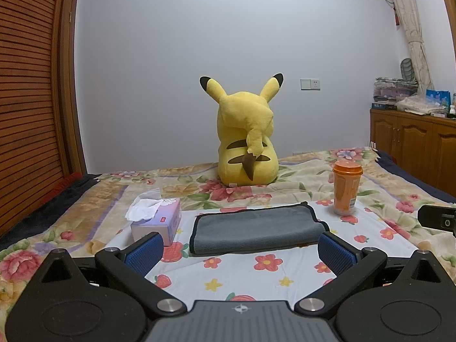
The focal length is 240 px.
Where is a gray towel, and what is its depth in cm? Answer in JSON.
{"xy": [285, 226], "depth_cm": 54.1}
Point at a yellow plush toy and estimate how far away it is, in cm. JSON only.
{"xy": [248, 161], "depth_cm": 84.2}
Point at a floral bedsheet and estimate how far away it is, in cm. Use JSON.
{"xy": [91, 222], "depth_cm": 60.8}
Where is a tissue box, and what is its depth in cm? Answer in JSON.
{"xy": [165, 220], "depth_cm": 50.2}
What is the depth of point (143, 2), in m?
1.448
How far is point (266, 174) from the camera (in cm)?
88.4
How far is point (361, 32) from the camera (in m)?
1.674
